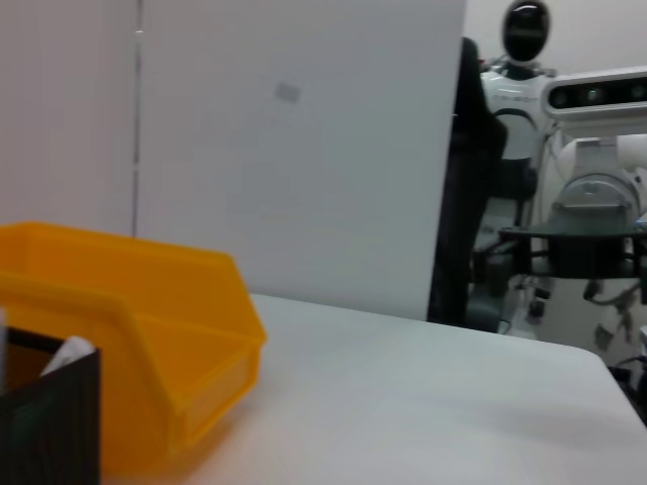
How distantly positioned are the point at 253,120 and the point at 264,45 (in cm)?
9.1

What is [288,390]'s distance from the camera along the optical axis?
0.528 meters

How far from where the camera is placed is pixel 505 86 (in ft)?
7.350

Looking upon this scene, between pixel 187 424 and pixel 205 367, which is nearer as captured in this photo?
pixel 187 424

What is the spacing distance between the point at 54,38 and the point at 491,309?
80.2cm

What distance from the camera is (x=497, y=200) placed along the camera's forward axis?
2.435m

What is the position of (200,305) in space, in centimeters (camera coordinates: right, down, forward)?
(-8.8, 4.6, 47.0)

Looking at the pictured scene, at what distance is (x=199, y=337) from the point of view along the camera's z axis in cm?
47.3

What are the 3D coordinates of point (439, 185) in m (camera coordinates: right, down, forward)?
(0.150, -0.073, 0.753)

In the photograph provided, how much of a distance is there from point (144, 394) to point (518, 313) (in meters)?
2.195

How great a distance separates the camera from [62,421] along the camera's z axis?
270 mm

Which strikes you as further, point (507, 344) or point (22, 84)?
point (507, 344)

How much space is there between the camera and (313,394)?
1.716 ft

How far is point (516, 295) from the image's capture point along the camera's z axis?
7.748 feet

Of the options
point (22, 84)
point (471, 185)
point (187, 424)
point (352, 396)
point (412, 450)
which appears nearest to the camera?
point (187, 424)

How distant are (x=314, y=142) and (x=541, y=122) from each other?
5.699 ft

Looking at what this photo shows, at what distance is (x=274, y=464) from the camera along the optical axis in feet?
1.349

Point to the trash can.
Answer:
(153,334)
